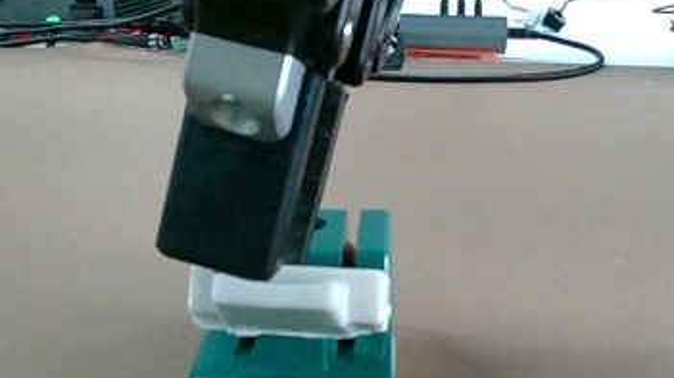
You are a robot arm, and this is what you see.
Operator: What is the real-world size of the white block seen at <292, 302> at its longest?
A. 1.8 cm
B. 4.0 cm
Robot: B. 4.0 cm
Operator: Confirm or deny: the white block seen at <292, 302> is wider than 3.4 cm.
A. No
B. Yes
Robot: A. No
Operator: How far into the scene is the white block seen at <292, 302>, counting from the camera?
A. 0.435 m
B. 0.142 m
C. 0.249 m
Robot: B. 0.142 m
